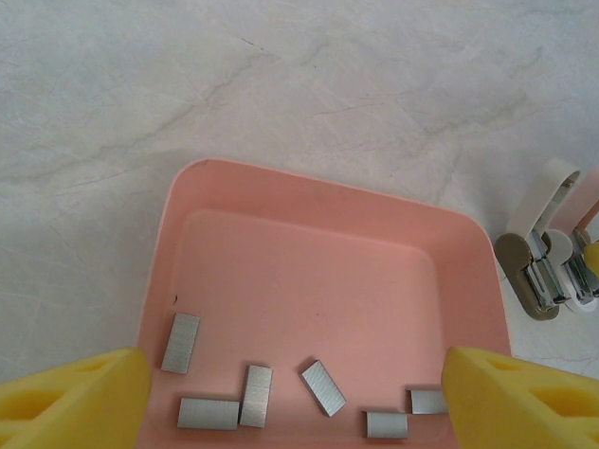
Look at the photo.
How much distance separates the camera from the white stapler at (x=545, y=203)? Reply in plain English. The white stapler at (x=545, y=203) sits 23.9 cm from the camera.
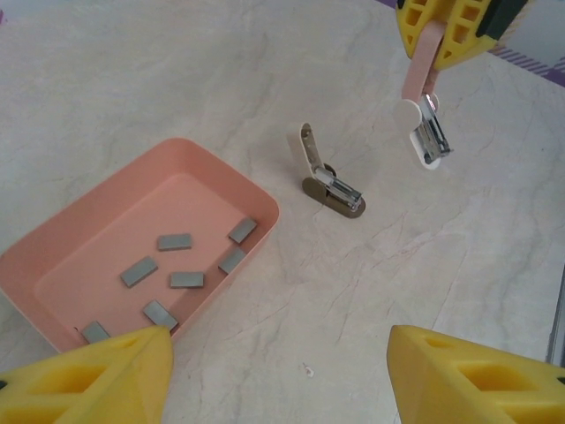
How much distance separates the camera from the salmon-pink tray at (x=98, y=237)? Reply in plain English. The salmon-pink tray at (x=98, y=237) sits 29.8 cm from the camera.
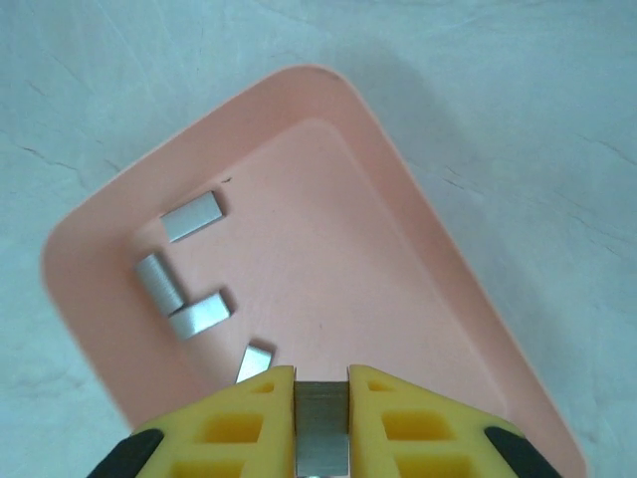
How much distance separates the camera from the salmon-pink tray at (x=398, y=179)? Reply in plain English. The salmon-pink tray at (x=398, y=179) sits 13.8 cm from the camera.
